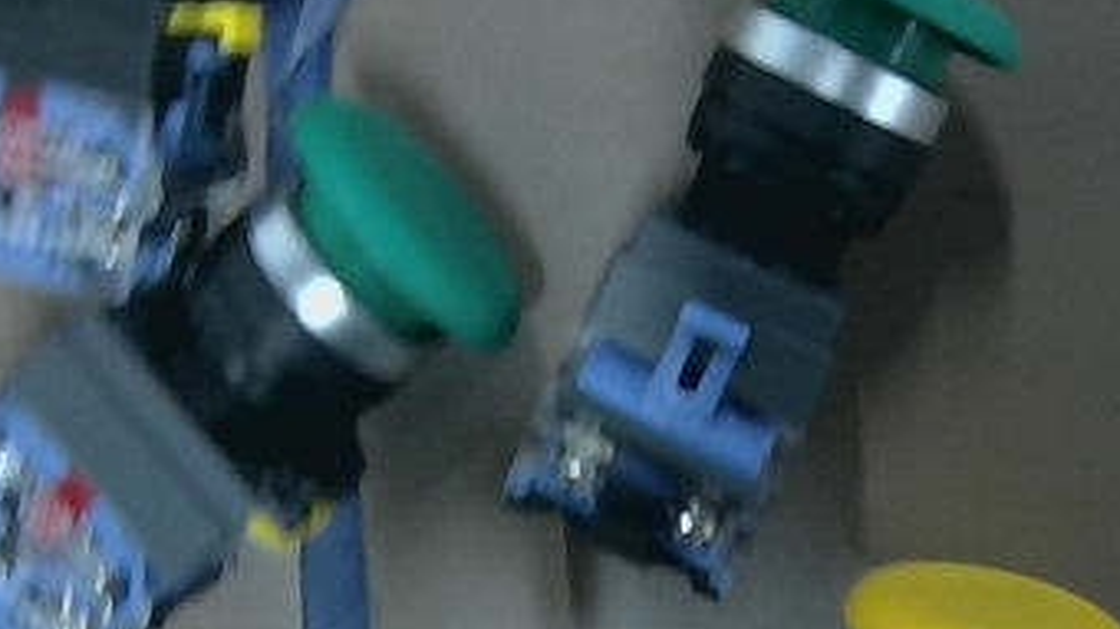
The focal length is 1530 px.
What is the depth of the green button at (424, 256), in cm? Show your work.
True span: about 3.6 cm
Endpoints: (290, 122), (507, 339)
Span in pixels = sqrt((507 - 290)^2 + (339 - 122)^2) = 307 px
Distance from the camera = focal length * true span / span in pixels = 1530 * 3.6 / 307 = 17.9 cm
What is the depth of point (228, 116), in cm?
19.7
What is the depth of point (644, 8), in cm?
19.7
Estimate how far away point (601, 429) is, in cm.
17.9
